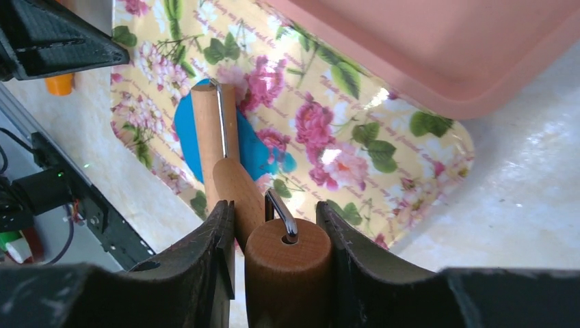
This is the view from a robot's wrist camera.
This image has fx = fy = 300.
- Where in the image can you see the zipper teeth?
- not in frame
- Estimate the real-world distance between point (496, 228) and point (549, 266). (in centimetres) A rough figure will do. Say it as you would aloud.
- three centimetres
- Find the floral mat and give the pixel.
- (328, 116)
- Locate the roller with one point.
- (213, 130)
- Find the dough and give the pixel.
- (254, 152)
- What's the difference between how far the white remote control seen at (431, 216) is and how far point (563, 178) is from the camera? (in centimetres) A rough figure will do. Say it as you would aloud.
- white remote control not found
